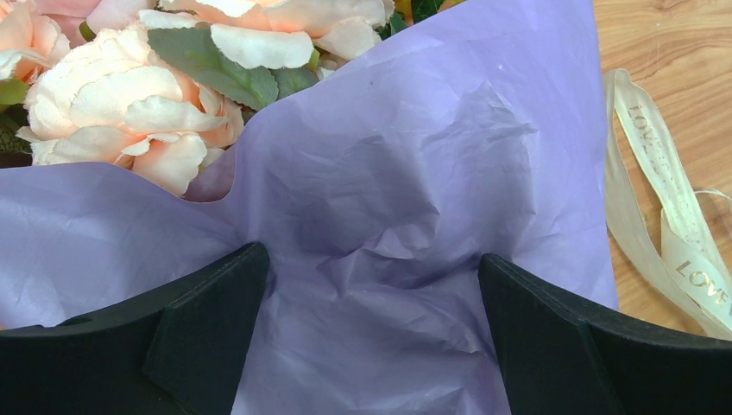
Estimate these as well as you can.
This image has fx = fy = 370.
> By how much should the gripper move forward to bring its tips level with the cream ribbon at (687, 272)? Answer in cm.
Estimated 4.2 centimetres.
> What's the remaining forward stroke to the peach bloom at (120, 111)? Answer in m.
Around 0.007 metres forward.
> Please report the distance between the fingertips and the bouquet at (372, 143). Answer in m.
0.053 metres in a straight line.
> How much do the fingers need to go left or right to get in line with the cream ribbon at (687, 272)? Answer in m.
From here, 0.199 metres right.
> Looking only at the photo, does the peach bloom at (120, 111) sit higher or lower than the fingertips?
In the photo, the peach bloom at (120, 111) appears higher than the fingertips.
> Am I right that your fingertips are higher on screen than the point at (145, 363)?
Yes.
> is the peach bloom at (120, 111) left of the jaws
Yes
